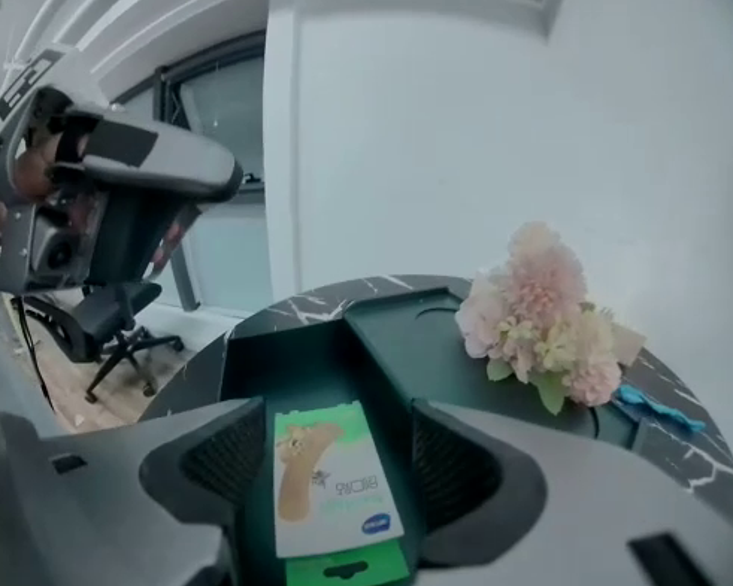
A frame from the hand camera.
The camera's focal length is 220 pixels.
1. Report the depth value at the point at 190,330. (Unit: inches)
47.5 inches
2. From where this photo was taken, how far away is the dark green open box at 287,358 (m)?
0.213 metres
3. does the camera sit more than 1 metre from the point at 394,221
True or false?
false
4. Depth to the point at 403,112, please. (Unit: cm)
63.0 centimetres
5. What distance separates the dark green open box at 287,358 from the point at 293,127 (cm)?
80.8 centimetres
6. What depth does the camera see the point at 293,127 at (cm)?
65.9 centimetres
